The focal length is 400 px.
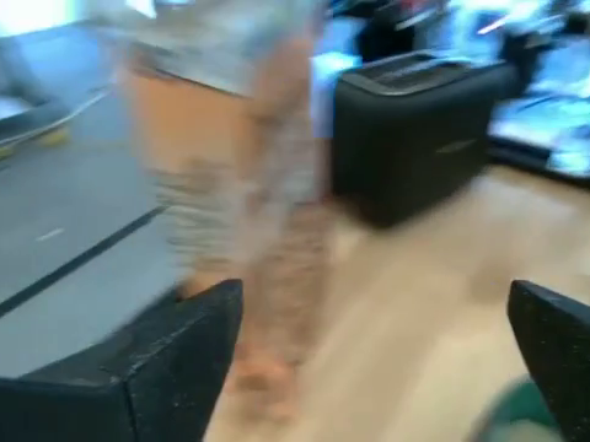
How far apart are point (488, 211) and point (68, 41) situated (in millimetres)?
3982

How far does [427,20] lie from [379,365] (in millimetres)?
2051

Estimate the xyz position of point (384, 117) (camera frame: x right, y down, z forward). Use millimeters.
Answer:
(96, -111, 421)

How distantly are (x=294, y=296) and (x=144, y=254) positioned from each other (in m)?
1.56

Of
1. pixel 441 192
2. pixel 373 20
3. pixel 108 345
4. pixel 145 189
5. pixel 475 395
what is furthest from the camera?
pixel 145 189

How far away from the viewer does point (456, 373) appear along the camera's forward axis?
13.96 inches

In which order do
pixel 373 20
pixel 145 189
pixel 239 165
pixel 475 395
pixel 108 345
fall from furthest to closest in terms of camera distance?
pixel 145 189
pixel 373 20
pixel 475 395
pixel 239 165
pixel 108 345

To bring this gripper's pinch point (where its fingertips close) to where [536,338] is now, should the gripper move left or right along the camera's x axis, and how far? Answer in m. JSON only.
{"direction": "right", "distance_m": 0.035}

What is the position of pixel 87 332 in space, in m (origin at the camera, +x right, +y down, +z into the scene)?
(-0.723, 0.392, 1.470)

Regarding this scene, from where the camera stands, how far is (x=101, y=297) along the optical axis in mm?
1596

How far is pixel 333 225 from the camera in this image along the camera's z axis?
535 millimetres

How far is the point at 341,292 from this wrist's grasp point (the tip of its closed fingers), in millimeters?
342

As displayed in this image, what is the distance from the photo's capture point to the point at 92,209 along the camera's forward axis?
209.8cm

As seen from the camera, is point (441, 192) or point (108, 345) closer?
point (108, 345)

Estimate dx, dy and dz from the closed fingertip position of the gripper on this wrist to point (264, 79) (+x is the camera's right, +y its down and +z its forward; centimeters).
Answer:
(-3.6, -8.8, 8.5)

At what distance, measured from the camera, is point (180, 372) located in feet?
0.25

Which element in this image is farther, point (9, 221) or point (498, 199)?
point (9, 221)

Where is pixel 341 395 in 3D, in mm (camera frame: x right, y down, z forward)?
(41, 156, 348)

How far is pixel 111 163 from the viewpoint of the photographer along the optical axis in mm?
2458

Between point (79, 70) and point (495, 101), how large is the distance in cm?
398.0

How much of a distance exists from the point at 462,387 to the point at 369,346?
9.3 cm

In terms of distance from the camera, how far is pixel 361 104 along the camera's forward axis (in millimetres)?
437

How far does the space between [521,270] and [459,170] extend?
0.16 meters

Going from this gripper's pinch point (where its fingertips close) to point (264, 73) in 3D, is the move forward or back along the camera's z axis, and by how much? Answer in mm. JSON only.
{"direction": "forward", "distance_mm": 84}

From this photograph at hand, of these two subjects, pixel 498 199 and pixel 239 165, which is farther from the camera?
pixel 498 199

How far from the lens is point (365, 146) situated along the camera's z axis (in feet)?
1.48

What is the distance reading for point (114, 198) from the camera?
7.112 feet
